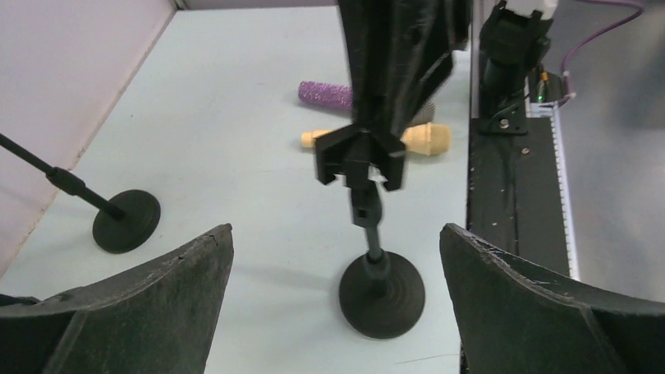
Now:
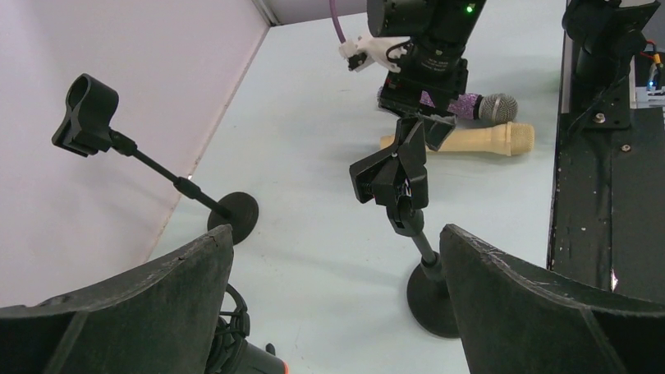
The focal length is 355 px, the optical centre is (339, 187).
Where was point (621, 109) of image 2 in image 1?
[520, 117]
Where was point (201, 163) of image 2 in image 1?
[85, 157]
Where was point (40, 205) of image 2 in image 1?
out of view
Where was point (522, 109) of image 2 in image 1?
[438, 113]
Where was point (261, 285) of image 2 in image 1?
hidden
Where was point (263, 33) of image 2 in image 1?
[168, 16]
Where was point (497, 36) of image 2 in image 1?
hidden
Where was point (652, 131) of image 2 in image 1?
[543, 138]
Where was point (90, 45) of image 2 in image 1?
out of view
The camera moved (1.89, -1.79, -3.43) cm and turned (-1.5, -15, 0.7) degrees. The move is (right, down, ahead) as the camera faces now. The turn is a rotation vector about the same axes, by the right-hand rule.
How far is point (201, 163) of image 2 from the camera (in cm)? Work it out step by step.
Same point in image 1: (85, 157)
Lens distortion: small
With the camera's turn undone = (85, 157) rotated by (1.5, 15, -0.7) degrees = (205, 154)
Parallax in y = 154 - 163 = -9 px, too small to triangulate
Estimated depth: about 80.7 cm
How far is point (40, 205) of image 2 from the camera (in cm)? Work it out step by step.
Same point in image 1: out of view, so can't triangulate
Estimated depth: about 57.8 cm
